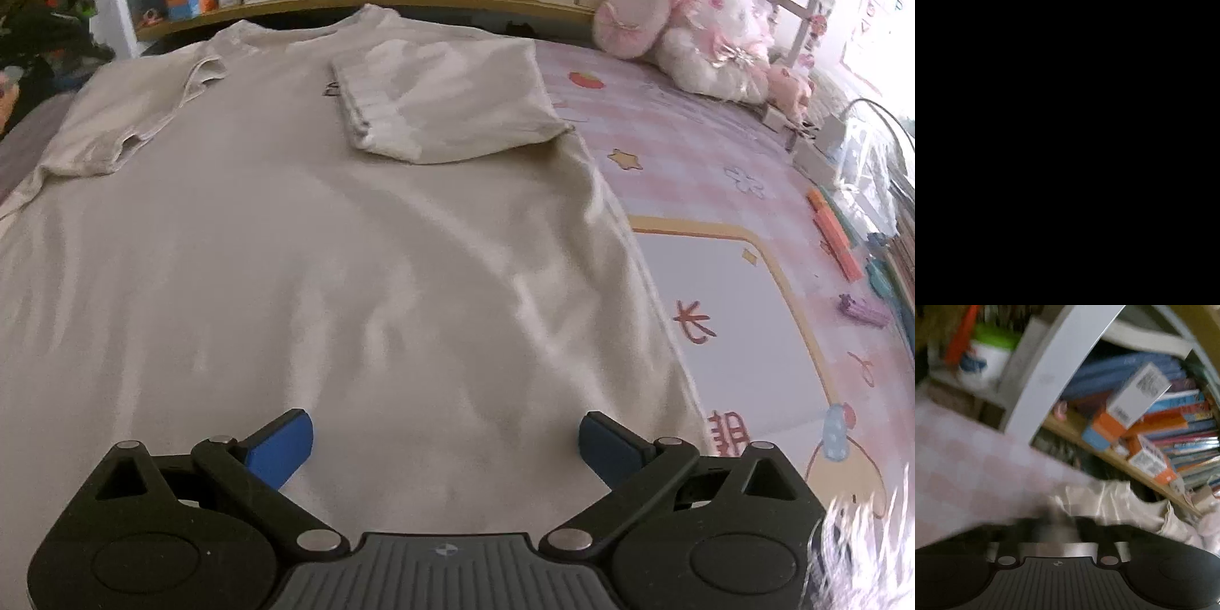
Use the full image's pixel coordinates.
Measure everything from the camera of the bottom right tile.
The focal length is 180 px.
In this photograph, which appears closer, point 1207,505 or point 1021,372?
point 1021,372

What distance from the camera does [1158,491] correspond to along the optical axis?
341 mm

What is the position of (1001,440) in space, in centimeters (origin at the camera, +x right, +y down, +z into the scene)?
(-9.2, -2.4, 23.2)

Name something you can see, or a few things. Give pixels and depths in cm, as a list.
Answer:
- white shelf post (1053, 366): 16.8 cm
- cream shirt (1105, 502): 26.1 cm

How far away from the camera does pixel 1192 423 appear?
0.296 meters

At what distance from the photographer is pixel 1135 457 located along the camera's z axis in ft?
0.973

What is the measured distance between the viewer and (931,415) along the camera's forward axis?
188mm

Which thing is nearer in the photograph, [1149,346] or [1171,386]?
[1149,346]

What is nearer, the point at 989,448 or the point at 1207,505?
the point at 989,448

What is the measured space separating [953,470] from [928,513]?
5.8cm

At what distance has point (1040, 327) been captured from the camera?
0.622 ft

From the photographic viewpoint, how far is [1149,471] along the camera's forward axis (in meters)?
0.316

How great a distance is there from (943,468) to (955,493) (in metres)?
0.034

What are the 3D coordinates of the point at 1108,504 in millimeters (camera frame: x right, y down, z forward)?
(63, 71, 259)

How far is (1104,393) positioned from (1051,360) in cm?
12.4

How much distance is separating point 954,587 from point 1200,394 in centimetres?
40.2

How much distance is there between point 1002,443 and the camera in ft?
0.756

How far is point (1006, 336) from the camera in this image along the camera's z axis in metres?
0.219
